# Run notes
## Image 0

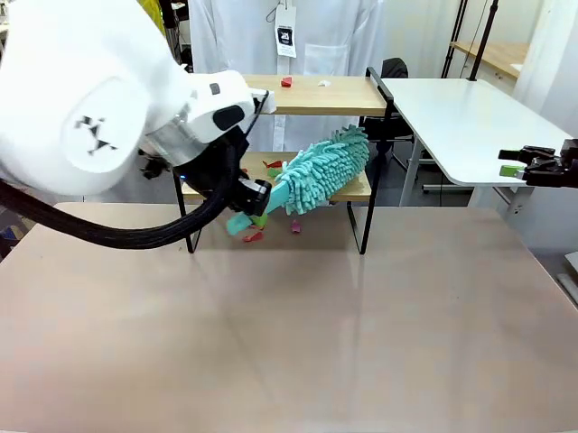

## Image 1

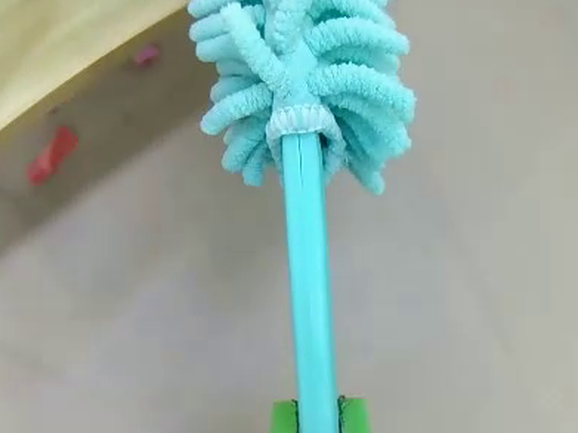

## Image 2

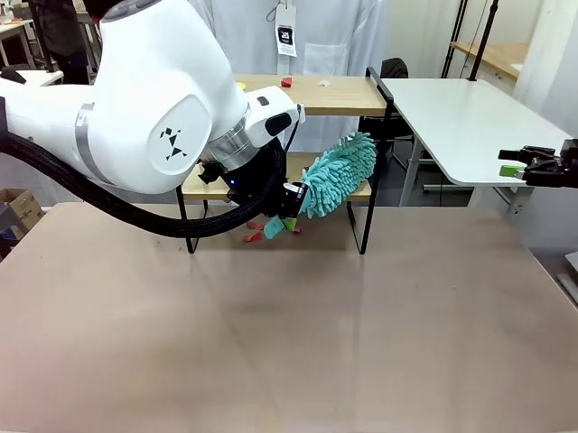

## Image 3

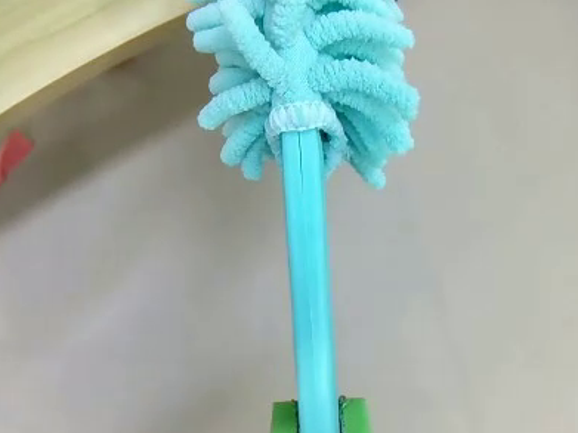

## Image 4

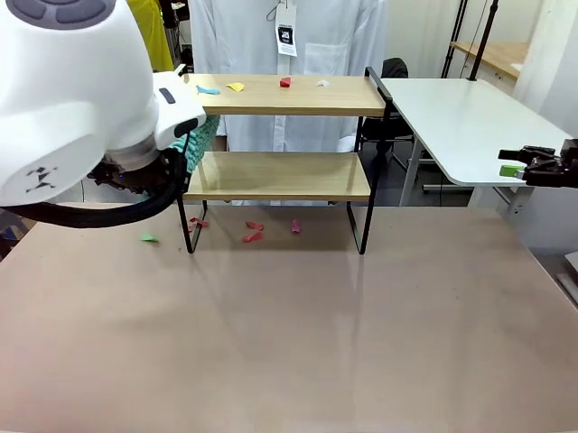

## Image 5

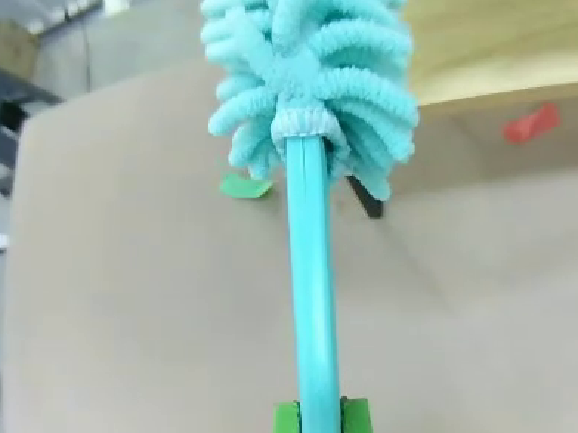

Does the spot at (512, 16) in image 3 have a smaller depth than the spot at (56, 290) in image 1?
No
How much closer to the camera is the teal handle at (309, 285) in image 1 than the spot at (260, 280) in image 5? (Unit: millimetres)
320 mm
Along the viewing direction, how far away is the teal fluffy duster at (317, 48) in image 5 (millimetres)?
123 mm
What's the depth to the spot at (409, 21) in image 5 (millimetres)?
286 mm
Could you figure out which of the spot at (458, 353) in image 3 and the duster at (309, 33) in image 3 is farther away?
The spot at (458, 353) in image 3
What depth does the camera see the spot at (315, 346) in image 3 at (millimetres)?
121 mm
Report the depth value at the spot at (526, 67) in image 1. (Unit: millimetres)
466 mm
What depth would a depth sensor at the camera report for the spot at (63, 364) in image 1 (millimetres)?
360 mm
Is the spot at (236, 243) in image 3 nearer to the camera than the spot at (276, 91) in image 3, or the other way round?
The spot at (276, 91) in image 3
